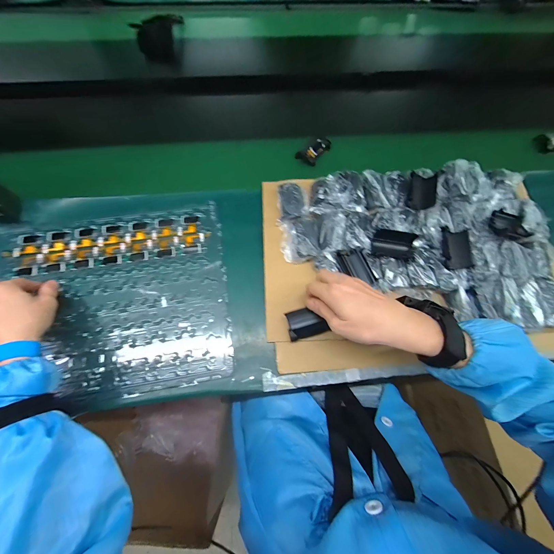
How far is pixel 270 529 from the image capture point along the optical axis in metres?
0.381

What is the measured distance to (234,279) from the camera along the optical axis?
1.387 ft

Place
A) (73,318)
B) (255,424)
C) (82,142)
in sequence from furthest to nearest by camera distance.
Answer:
(82,142) → (255,424) → (73,318)

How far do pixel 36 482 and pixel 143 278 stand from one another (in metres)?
0.262

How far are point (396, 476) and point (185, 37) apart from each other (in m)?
1.112

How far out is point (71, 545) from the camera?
0.240 metres

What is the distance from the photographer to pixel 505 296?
38.6cm

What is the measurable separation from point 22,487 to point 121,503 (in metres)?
0.104

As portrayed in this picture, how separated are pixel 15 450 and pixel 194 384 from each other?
18.4 cm

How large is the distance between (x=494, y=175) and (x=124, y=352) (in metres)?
0.731

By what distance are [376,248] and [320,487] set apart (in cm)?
38.2

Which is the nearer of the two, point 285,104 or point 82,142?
point 82,142

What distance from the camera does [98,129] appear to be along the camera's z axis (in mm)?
760

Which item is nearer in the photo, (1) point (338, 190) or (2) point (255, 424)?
(1) point (338, 190)

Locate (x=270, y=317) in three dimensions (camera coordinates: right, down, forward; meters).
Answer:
(-0.011, 0.065, 0.408)

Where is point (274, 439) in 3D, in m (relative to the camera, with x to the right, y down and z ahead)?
(-0.004, 0.296, 0.459)

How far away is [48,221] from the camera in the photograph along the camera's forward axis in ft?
1.455

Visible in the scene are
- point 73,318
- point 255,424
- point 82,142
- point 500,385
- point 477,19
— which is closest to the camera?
point 500,385

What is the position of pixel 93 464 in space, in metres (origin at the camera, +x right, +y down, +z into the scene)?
(-0.208, 0.213, 0.286)

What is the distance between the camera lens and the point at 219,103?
3.002 feet

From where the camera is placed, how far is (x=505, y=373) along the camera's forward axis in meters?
0.247

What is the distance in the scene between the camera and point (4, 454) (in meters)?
0.242

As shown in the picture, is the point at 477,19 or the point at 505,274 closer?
the point at 505,274
